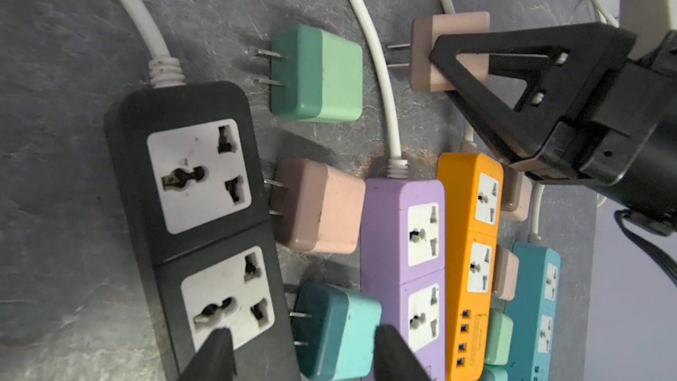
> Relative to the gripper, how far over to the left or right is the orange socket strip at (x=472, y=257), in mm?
131 millimeters to the right
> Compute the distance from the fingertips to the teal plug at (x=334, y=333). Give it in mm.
Around 83 millimeters
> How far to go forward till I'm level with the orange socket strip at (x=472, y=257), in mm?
Around 124 millimeters
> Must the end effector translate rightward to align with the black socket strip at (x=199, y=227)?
No
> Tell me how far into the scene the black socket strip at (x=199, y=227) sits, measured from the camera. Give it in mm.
Around 122 millimeters
